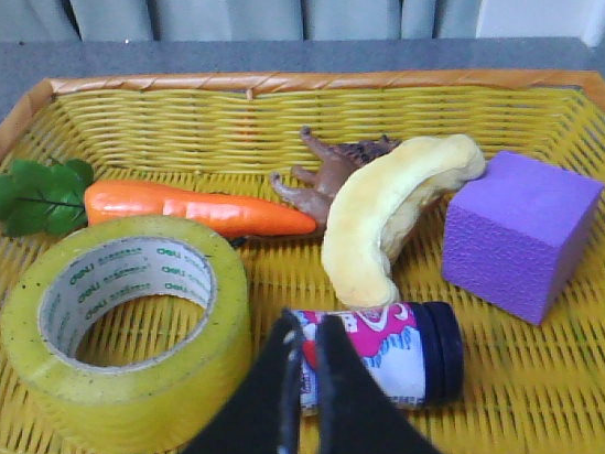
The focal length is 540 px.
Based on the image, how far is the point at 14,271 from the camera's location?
12.30 inches

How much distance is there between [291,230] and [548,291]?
14.7 centimetres

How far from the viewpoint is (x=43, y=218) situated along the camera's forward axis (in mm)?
332

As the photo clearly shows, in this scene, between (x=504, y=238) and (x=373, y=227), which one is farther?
(x=373, y=227)

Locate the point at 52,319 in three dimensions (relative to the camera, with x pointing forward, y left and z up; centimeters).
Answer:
(26.1, 12.0, -4.4)

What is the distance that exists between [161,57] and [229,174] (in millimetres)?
222

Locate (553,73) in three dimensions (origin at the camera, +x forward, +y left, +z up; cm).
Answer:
(36.3, -16.9, 10.4)

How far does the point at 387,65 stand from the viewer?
53.8 cm

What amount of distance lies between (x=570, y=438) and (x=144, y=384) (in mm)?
194

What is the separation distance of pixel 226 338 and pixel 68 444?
0.093m

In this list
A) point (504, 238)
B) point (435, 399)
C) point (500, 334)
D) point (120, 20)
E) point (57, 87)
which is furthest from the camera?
point (120, 20)

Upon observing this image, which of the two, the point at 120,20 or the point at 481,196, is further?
the point at 120,20

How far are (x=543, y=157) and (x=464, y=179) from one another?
117 millimetres

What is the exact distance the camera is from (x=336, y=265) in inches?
11.89

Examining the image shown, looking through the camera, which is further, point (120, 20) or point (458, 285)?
point (120, 20)

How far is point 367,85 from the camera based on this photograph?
0.375 m

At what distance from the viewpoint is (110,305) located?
311 millimetres

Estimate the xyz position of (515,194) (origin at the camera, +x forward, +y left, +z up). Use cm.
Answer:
(28.7, -11.3, 1.7)

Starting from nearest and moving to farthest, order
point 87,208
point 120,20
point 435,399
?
1. point 435,399
2. point 87,208
3. point 120,20

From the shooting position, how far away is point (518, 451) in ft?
0.826

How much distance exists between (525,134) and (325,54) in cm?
24.8

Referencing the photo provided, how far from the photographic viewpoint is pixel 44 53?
1.829ft

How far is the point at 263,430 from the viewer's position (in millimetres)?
74
